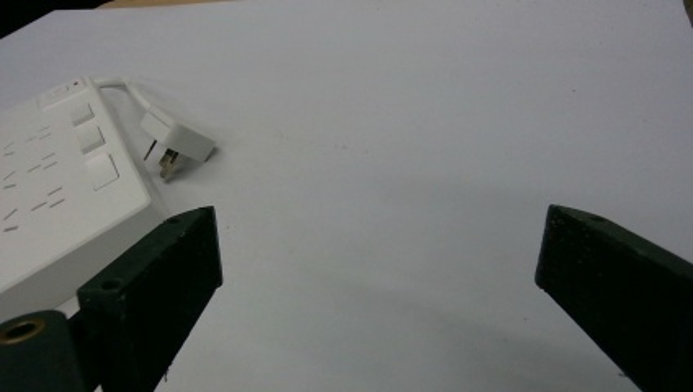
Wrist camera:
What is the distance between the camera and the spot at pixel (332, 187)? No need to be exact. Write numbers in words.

Eight inches.

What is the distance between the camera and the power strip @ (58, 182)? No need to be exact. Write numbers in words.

Eight inches.

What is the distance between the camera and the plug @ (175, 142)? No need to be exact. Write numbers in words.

Eight inches.

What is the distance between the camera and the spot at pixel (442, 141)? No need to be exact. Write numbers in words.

Eight inches.

